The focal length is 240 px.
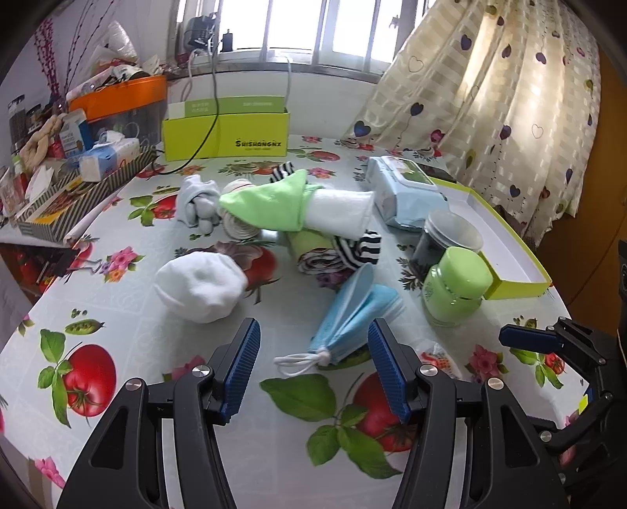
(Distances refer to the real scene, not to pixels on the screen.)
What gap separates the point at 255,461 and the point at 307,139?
669mm

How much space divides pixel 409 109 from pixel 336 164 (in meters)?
0.293

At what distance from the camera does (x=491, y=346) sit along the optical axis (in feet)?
0.600

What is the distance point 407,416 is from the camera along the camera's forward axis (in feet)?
0.207

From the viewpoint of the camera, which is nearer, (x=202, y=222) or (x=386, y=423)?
(x=386, y=423)

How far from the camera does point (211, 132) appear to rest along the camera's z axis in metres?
0.406

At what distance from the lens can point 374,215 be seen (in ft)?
1.079

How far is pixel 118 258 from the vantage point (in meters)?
0.211

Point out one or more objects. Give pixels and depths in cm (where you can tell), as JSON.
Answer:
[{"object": "white sock ball", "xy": [200, 286], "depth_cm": 14.9}, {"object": "green-and-white sock", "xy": [282, 200], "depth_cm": 21.2}, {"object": "cluttered tray", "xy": [78, 188]}, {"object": "striped sock roll", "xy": [353, 247], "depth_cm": 20.3}, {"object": "yellow-green box", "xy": [227, 133], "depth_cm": 41.6}, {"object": "wipes pack", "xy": [404, 188], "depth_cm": 27.8}]

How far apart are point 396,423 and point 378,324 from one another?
0.090m

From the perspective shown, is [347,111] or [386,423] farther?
[347,111]

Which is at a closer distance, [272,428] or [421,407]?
[421,407]

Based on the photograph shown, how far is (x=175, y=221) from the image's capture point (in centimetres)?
26.8

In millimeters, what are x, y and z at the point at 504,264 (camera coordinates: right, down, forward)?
(302, 3, 287)

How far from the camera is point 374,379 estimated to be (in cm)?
15.9

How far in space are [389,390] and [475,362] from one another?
154mm

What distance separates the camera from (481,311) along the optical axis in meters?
0.217

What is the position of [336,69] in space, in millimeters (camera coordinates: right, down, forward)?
(68, -518, 490)
